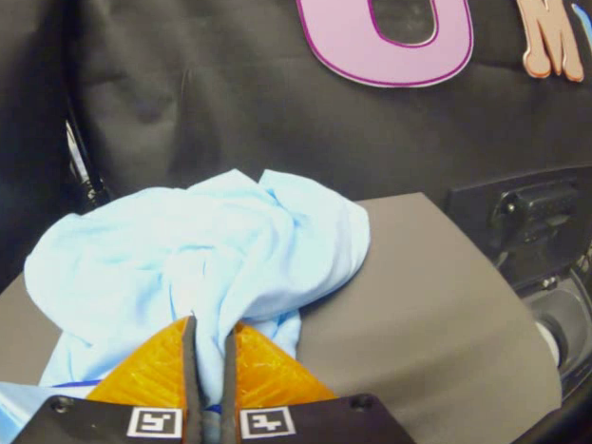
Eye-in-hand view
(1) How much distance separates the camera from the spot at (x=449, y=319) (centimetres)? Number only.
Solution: 14.7
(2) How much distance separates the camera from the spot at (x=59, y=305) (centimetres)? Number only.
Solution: 12.6
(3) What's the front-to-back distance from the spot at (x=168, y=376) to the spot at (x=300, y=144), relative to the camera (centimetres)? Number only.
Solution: 37.3
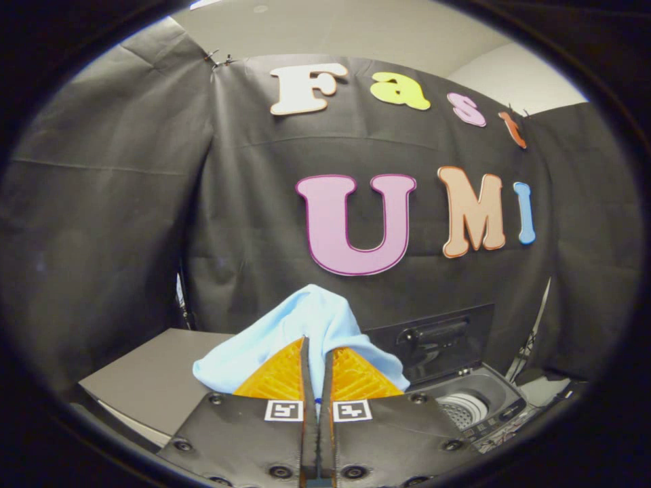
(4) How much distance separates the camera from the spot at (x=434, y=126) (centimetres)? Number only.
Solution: 56.9
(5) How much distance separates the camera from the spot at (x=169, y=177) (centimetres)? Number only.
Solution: 37.0
